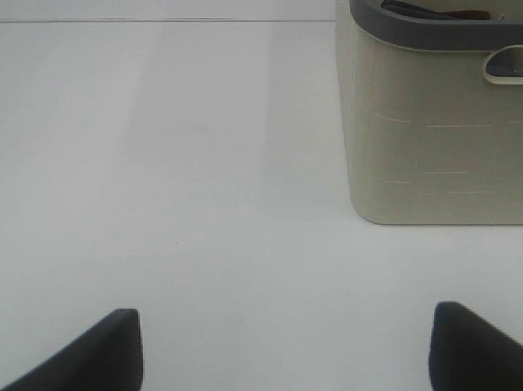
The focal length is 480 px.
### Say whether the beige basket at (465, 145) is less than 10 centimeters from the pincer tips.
no

